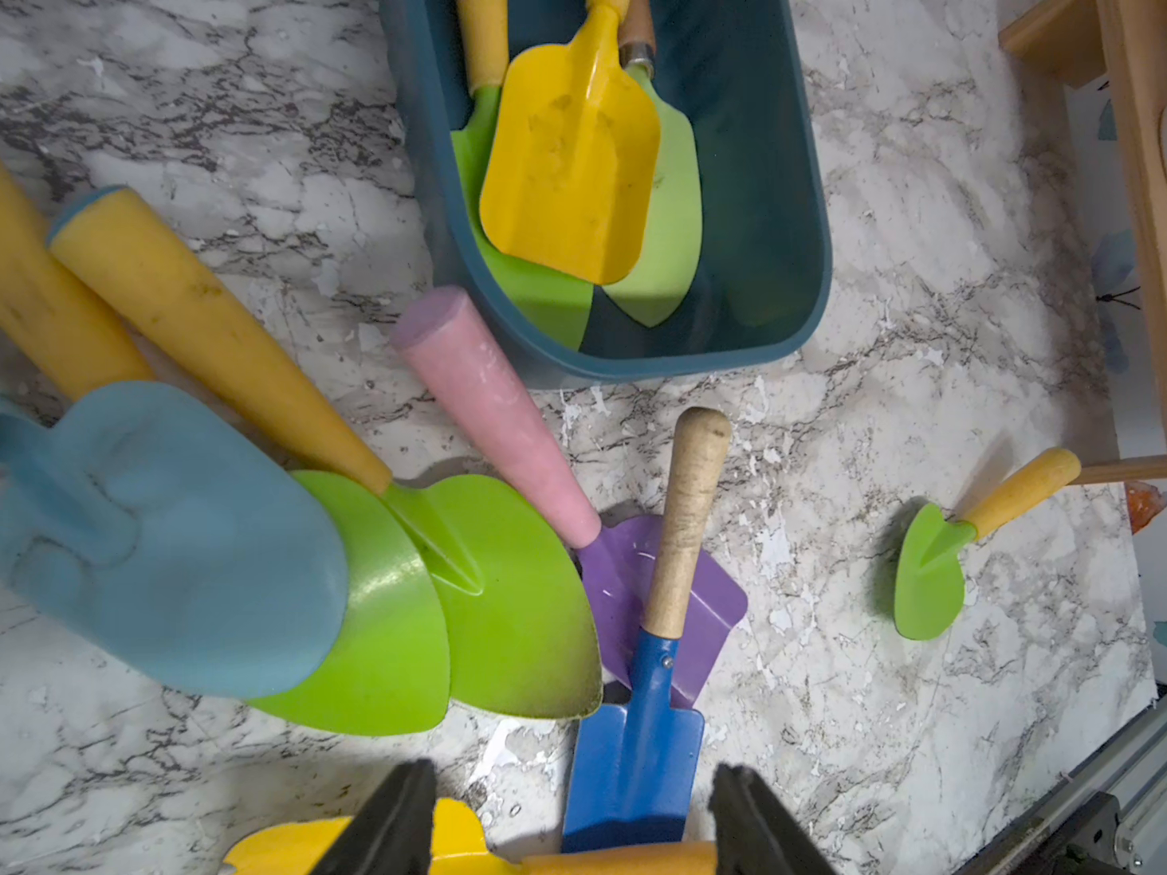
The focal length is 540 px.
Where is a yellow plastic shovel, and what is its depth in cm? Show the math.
Position in the image: (577, 127)
Edge pixels: (498, 119), (658, 151)
Size in the image = √((658 − 498)² + (151 − 119)²) = 163 px
Physical size ≈ 6.7 cm
Distance from the camera = focal length × physical size ÷ size in the image = 540 × 6.7 ÷ 163 = 22.2 cm
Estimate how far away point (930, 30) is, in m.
0.407
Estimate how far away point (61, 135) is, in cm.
16.2
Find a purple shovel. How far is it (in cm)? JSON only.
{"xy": [445, 340], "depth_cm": 14.7}
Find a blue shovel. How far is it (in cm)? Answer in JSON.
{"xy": [152, 532], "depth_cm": 14.0}
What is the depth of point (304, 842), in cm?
15.6
